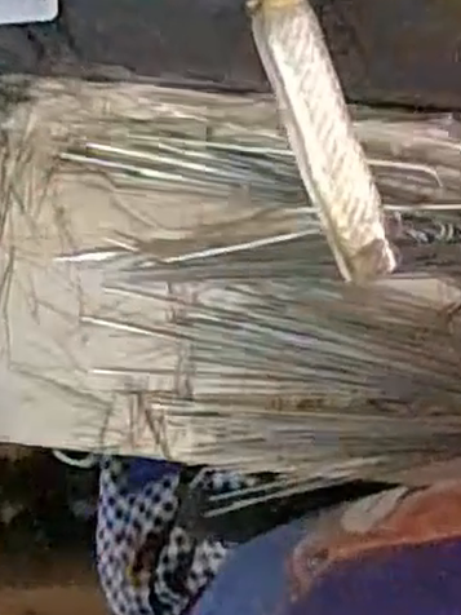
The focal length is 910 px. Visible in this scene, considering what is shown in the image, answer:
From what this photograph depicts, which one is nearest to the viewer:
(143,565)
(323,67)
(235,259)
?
(323,67)

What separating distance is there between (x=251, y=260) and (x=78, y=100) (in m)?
0.10

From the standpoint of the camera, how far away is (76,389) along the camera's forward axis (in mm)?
409

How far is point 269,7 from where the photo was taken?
9.49 inches

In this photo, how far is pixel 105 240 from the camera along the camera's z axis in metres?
0.40

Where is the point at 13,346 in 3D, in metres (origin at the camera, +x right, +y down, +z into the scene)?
(-0.094, 0.017, 0.413)

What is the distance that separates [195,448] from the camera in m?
0.40

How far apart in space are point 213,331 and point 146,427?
51 mm

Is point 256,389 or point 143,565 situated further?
point 143,565

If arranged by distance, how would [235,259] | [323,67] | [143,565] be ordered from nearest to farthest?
[323,67] → [235,259] → [143,565]

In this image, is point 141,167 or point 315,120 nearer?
point 315,120

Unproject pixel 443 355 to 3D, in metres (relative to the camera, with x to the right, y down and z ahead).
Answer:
(0.091, 0.021, 0.381)

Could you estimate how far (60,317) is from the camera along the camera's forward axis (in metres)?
0.41

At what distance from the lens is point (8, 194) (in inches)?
16.07

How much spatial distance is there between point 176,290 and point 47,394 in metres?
0.07

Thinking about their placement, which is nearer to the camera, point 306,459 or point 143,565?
point 306,459

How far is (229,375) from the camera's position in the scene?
1.308 ft

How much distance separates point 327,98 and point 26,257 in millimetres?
200

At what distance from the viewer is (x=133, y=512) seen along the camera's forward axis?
0.48m

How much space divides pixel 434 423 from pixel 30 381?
178 mm

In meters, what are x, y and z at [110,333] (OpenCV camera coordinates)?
(-0.052, 0.011, 0.405)

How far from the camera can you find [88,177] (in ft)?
1.31
